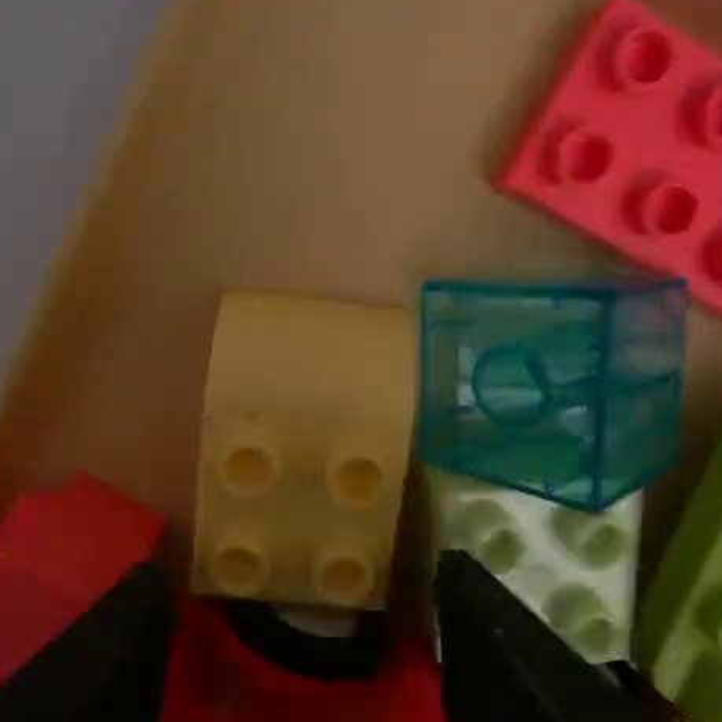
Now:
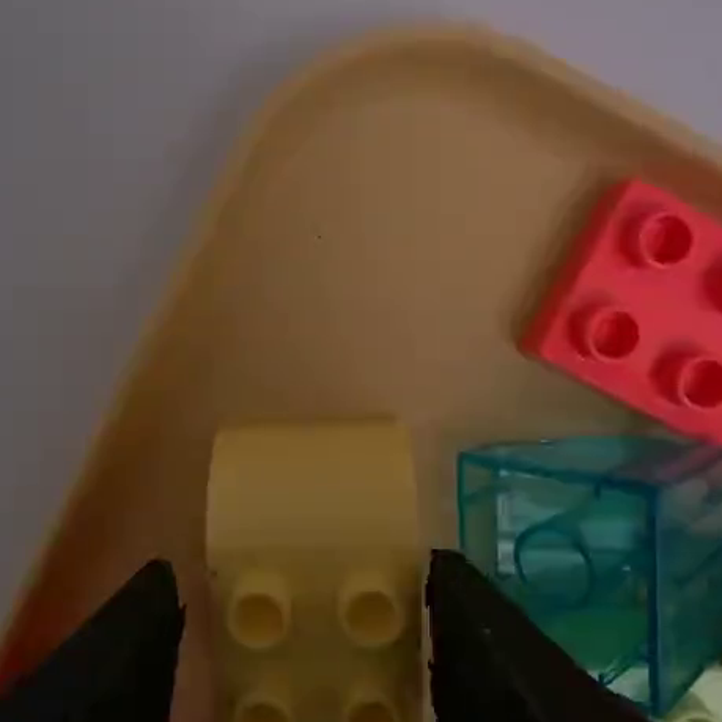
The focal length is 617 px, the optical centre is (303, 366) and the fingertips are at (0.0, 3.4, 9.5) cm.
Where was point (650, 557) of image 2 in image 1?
[602, 362]
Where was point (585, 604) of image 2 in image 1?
[537, 419]
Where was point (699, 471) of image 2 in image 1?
[656, 289]
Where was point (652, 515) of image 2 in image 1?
[606, 319]
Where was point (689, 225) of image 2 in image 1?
[669, 43]
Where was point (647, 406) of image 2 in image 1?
[610, 235]
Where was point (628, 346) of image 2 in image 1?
[596, 172]
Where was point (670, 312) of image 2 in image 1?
[643, 136]
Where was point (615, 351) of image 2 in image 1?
[583, 176]
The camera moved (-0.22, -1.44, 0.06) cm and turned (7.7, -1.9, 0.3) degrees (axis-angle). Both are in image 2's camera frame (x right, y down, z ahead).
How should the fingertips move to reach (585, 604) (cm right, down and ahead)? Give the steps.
Match in image 1: (537, 419)
Lens distortion: small
With the camera's turn undone = (537, 419) rotated by (-7.7, 1.9, -0.3) degrees = (566, 504)
Disparity in y = 504 - 604 = -100 px
Pixels from centre = 504 - 366 = 138 px
Depth = (focal length · move down - pixels from centre · move ahead) / disparity = (617 · (-1.44) - 138 · 0.06) / (-100) = (-888.48 - 8.28) / (-100) = -896.76 / (-100) = 9.0 cm
Right of the camera = (x - centre x) · depth / focal length = (585 - 303) · 9.0 / 617 = 4.1 cm
Down from the camera = (y - centre y) · depth / focal length = (604 - 366) · 9.0 / 617 = 3.5 cm
Offset = (right, down, depth) - fingertips = (4.1, 3.5, 9.0) - (0.0, 3.4, 9.5) = (4.1, 0.1, -0.5) cm
Would closing now pinch that exact spot? maybe
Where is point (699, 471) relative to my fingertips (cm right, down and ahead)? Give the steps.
Match in image 1: (656, 289)
Lens distortion: small
With the camera's turn undone = (656, 289) rotated by (-7.7, 1.9, -0.3) degrees = (681, 370)
Disparity in y = 370 - 471 = -101 px
Pixels from centre = 370 - 366 = 4 px
Depth = (focal length · move down - pixels from centre · move ahead) / disparity = (617 · (-1.44) - 4 · 0.06) / (-101) = (-888.48 - 0.24) / (-101) = -888.72 / (-101) = 8.8 cm
Right of the camera = (x - centre x) · depth / focal length = (699 - 303) · 8.8 / 617 = 5.6 cm
Down from the camera = (y - centre y) · depth / focal length = (471 - 366) · 8.8 / 617 = 1.5 cm
Offset = (right, down, depth) - fingertips = (5.6, 1.5, 8.8) - (0.0, 3.4, 9.5) = (5.6, -1.9, -0.7) cm
Would closing now pinch that exact spot? no
